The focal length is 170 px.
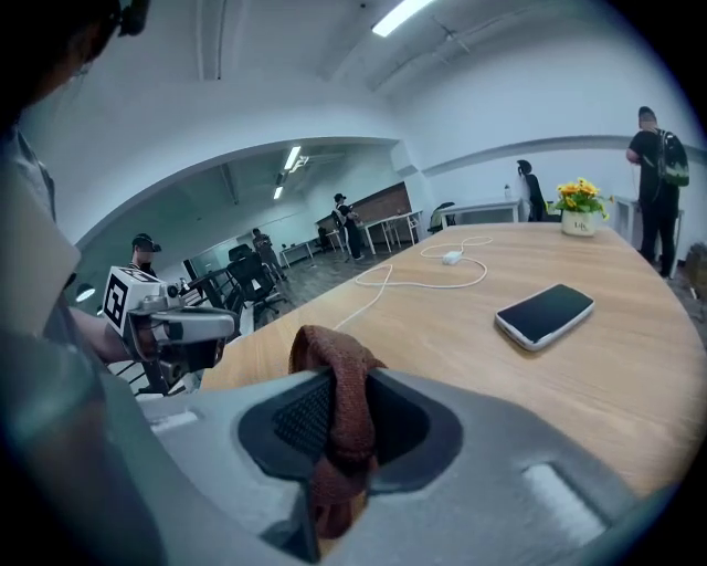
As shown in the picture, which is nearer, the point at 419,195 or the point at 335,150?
the point at 419,195

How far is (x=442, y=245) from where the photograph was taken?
0.57m

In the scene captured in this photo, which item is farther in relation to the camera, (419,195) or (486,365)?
(419,195)

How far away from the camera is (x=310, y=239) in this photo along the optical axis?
220.14 inches

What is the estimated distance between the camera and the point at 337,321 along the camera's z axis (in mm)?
336

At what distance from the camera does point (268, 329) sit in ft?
1.28

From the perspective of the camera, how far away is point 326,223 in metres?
5.32

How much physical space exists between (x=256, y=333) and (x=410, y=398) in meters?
0.45

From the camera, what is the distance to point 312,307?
17.17 inches

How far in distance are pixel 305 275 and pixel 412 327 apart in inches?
163.42

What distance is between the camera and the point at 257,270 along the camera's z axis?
2312mm

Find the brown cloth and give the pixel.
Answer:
(328, 352)

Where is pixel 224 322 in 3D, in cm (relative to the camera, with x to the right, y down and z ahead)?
(-14.6, 4.2, 15.6)

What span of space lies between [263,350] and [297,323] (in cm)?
10.0

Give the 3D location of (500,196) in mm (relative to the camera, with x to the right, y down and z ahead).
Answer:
(2229, -1357, 1909)

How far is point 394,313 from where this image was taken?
29.7cm

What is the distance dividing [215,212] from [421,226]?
237.60 inches

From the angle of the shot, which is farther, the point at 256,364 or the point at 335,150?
the point at 335,150
